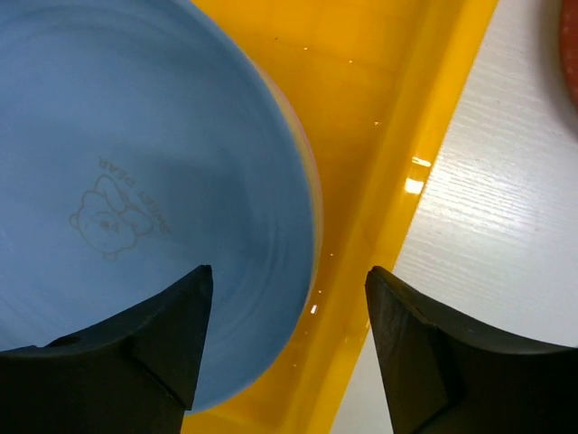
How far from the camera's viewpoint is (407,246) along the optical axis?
0.706 ft

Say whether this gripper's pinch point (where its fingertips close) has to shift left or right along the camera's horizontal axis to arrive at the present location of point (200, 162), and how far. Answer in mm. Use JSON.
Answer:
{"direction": "left", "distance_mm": 38}

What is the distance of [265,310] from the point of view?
149 millimetres

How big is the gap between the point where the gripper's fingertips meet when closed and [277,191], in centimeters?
3.6

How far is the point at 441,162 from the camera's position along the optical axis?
20.3cm

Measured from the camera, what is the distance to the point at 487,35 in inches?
7.32

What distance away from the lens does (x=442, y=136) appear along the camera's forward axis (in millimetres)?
144

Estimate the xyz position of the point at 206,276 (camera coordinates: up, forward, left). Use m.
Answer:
(-0.021, 0.137, 0.034)

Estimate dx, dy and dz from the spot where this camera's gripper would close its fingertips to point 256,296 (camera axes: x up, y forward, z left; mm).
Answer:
(-11, 4, 14)

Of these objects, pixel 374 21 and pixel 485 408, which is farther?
pixel 374 21

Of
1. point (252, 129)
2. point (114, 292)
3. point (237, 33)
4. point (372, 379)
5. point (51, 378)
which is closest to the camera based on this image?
point (51, 378)

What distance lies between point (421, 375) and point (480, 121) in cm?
16.0

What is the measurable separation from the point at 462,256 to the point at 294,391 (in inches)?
5.61

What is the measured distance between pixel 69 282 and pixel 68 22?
4.72 inches

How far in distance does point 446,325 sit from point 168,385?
0.07m

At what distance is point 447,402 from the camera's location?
73 mm

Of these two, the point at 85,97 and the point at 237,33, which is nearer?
the point at 85,97

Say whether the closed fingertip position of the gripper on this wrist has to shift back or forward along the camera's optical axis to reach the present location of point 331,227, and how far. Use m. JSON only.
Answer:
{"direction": "forward", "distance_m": 0.067}

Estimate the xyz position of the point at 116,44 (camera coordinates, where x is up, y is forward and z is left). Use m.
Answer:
(0.068, 0.136, 0.069)

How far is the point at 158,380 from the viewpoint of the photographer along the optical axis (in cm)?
8.8

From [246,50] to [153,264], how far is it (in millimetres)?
127

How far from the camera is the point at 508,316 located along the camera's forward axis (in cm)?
21.8

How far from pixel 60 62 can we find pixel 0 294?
123mm

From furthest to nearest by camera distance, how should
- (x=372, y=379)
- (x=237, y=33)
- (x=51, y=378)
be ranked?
(x=372, y=379) > (x=237, y=33) > (x=51, y=378)

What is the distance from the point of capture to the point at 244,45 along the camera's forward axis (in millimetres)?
198

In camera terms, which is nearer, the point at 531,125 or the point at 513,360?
the point at 513,360

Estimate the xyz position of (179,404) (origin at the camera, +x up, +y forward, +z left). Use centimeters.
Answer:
(-5.4, 10.3, 3.4)
